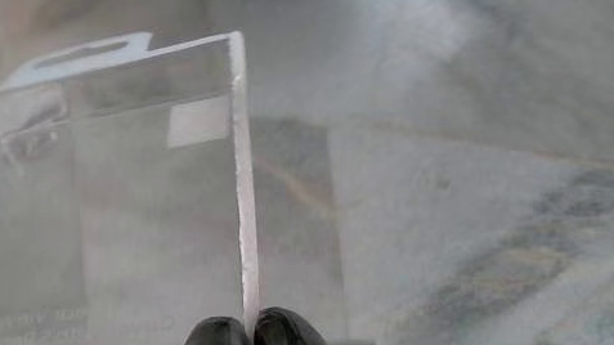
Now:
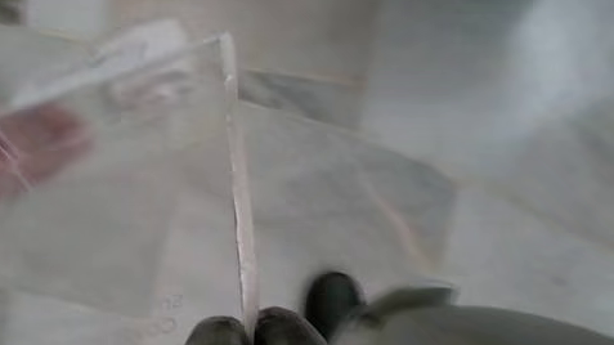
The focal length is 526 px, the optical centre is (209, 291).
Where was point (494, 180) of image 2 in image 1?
[356, 113]
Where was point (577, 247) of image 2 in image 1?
[450, 149]
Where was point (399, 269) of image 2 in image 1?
[297, 220]
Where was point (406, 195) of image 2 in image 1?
[281, 151]
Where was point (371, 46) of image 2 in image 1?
[209, 31]
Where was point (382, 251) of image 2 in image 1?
[277, 209]
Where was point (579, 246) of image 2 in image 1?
[452, 147]
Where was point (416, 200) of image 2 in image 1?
[292, 153]
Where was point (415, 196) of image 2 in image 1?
[290, 150]
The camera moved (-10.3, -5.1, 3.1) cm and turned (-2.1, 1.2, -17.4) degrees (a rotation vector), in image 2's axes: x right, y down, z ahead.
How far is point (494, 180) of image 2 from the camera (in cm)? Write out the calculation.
Same point in image 1: (356, 113)
Lens distortion: small
With the camera's turn undone = (356, 113) rotated by (2.1, -1.2, 17.4) degrees = (395, 144)
Parallax in x = 395 - 494 = -99 px
Pixels from centre = 395 - 209 = 186 px
Depth = (focal length × move right - pixels from centre × move ahead) / parallax = (526 × (-10.3) - 186 × 3.1) / (-99) = (-5417.8 - 576.6) / (-99) = -5994.4 / (-99) = 60.5 cm
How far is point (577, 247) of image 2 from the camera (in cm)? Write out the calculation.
Same point in image 1: (450, 149)
Lens distortion: small
With the camera's turn undone = (450, 149) rotated by (2.1, -1.2, 17.4) degrees = (473, 207)
Parallax in x = 473 - 577 = -104 px
Pixels from centre = 473 - 209 = 264 px
Depth = (focal length × move right - pixels from centre × move ahead) / parallax = (526 × (-10.3) - 264 × 3.1) / (-104) = (-5417.8 - 818.4) / (-104) = -6236.2 / (-104) = 60.0 cm
